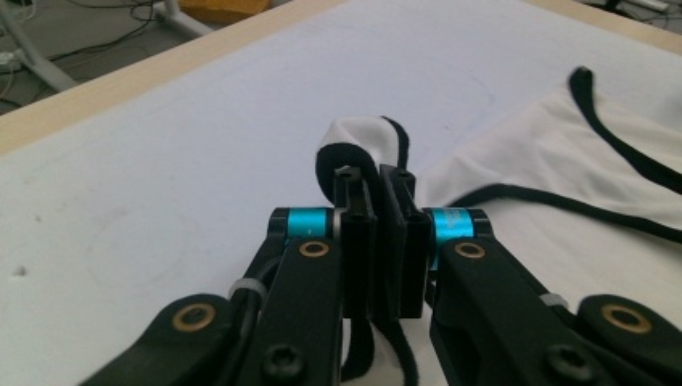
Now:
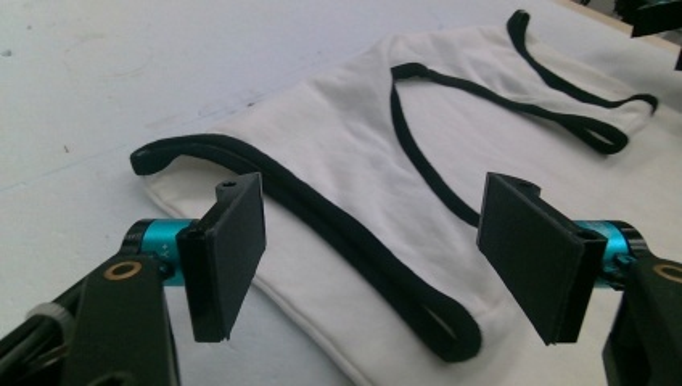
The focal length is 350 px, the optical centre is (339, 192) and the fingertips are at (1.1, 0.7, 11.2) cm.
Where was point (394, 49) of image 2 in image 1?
[464, 170]
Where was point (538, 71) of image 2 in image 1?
[624, 156]
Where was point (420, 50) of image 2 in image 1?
[491, 163]
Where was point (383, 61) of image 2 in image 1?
[458, 189]
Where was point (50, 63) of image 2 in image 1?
[74, 276]
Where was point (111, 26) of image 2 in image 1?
[131, 191]
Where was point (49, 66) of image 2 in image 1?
[73, 282]
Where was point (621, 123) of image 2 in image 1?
out of view
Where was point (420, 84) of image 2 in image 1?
[503, 207]
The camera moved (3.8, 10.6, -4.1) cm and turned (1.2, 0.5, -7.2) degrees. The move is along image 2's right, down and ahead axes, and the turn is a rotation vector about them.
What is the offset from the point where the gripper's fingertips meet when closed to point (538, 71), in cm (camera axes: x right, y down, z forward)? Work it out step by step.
In image 1: (624, 156)
Lens distortion: small
Without the rotation = (624, 156) rotated by (-1.2, -0.5, 7.2) degrees = (621, 199)
Shift in y = 199 - 71 = 128 px
Pixels from centre = 199 - 192 = 7 px
Depth = (focal length * move down - pixels from centre * move ahead) / shift = (350 * 10.6 - 7 * (-4.1)) / 128 = (3710 - (-28.7)) / 128 = 3738.7 / 128 = 29.2 cm
Right of the camera ~ 16.8 cm
Down from the camera ~ -10.2 cm
Offset = (right, down, depth) - fingertips = (16.8, -10.2, 29.2) - (1.1, 0.7, 11.2) = (15.7, -10.9, 18.0) cm
Between the fingers? no
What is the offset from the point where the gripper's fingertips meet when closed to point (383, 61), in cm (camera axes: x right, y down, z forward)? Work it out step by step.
In image 1: (458, 189)
Lens distortion: small
Without the rotation = (458, 189) rotated by (-1.2, -0.5, 7.2) degrees = (454, 211)
Shift in y = 211 - 61 = 150 px
Pixels from centre = 211 - 192 = 19 px
Depth = (focal length * move down - pixels from centre * move ahead) / shift = (350 * 10.6 - 19 * (-4.1)) / 150 = (3710 - (-77.9)) / 150 = 3787.9 / 150 = 25.3 cm
Right of the camera = (x - centre x) * depth / focal length = (383 - 339) * 25.3 / 350 = 3.2 cm
Down from the camera = (y - centre y) * depth / focal length = (61 - 192) * 25.3 / 350 = -9.5 cm
Offset = (right, down, depth) - fingertips = (3.2, -9.5, 25.3) - (1.1, 0.7, 11.2) = (2.1, -10.2, 14.1) cm
Between the fingers? no
